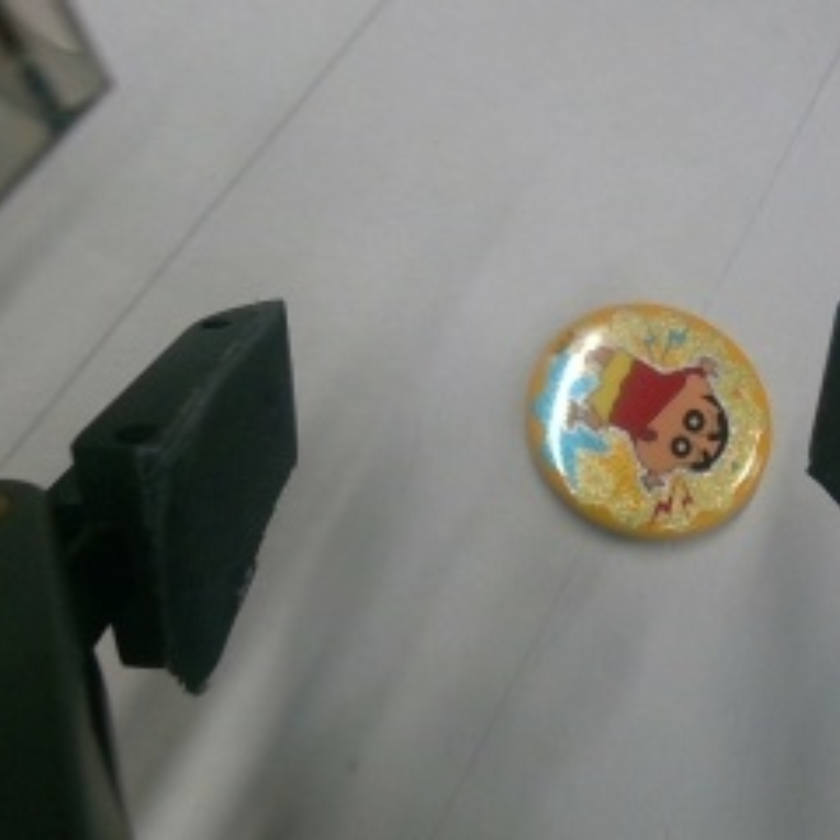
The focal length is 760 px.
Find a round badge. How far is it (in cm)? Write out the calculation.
Pixel: (649, 404)
Endpoints: (530, 421), (768, 421)
Apparent size = 768 - 530 = 238 px
True size ≈ 4.3 cm
Distance = focal length * true size / apparent size = 760 * 4.3 / 238 = 13.7 cm
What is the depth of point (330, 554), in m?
0.127
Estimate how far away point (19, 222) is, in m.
0.139
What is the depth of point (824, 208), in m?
0.158
